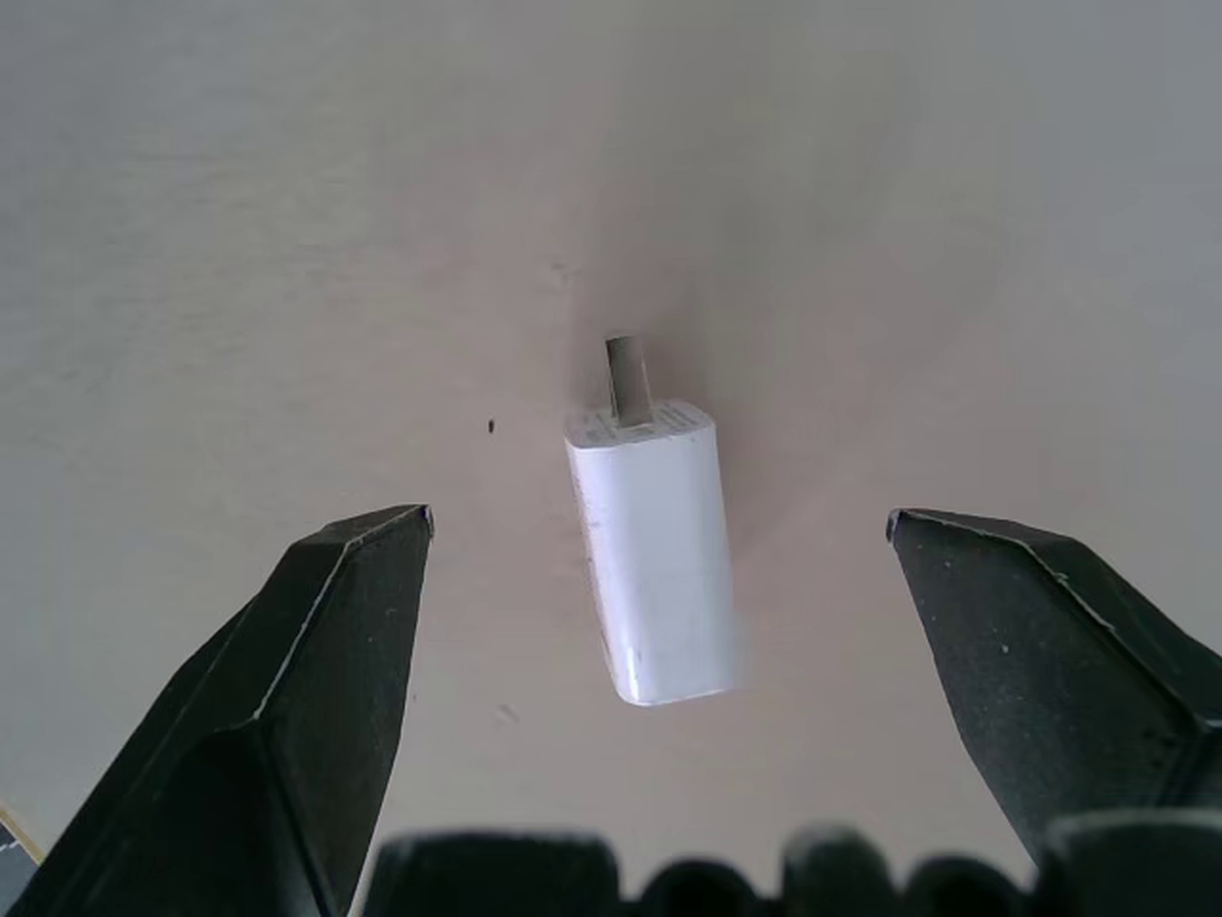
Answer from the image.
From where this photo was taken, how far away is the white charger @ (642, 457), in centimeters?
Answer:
11.7
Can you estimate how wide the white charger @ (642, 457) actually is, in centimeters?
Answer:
2.3
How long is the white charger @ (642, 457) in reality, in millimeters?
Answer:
62
